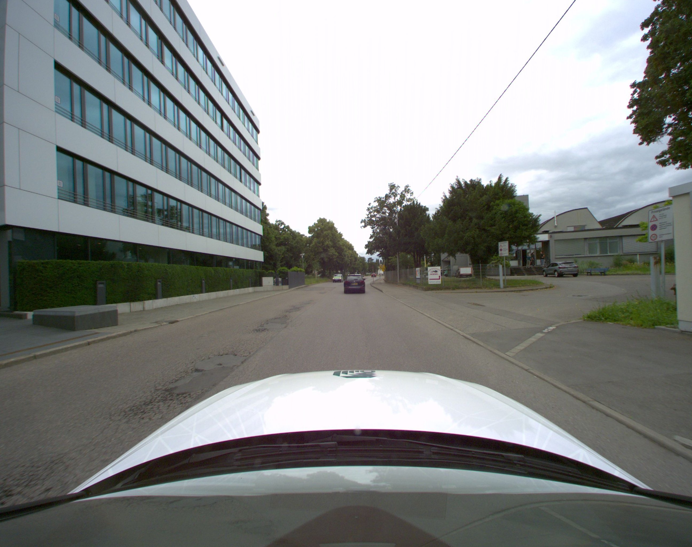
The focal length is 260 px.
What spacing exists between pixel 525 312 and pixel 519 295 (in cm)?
615

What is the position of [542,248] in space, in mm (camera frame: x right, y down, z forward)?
(25920, -3142, 35030)

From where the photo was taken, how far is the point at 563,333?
5.61 metres

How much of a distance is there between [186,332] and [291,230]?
2332 inches

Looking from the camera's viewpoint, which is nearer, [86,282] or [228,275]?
[86,282]

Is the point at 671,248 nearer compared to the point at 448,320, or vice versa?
the point at 671,248

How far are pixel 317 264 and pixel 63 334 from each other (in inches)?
1998

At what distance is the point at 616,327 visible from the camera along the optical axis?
5.75 m

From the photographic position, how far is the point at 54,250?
10.6m

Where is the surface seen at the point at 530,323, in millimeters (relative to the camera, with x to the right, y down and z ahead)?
(4819, 1354, 6960)

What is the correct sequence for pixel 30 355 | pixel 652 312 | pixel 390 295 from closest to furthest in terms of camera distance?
pixel 30 355
pixel 652 312
pixel 390 295

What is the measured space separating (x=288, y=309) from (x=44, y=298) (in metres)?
8.75

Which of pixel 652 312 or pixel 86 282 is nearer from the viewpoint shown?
pixel 652 312

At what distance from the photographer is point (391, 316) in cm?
932

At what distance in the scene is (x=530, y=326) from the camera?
6.48 metres

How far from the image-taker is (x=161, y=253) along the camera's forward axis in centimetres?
4107

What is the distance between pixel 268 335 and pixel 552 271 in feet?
108

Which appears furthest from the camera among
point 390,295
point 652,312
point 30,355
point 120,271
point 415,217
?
point 415,217

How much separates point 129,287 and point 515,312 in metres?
16.1

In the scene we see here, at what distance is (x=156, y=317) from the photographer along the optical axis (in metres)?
10.3

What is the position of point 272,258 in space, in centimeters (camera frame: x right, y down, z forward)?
(-1413, -239, 4707)

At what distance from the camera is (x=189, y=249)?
1926 centimetres

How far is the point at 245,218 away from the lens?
30010 millimetres
